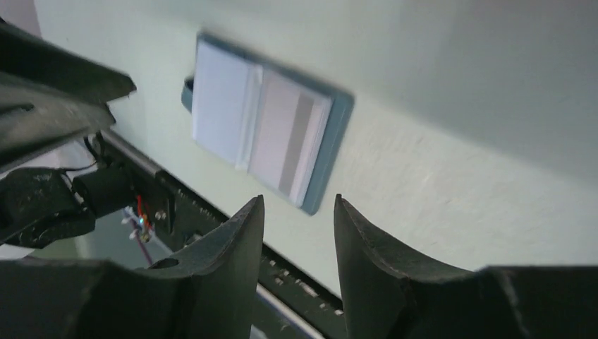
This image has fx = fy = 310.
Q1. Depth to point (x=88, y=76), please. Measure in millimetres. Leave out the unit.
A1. 203

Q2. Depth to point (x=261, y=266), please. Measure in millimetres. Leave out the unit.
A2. 327

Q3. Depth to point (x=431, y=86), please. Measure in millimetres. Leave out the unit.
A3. 170

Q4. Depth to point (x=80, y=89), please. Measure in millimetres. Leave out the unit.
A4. 205

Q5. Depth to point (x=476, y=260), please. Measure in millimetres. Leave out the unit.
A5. 187

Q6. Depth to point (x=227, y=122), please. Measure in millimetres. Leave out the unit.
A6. 266

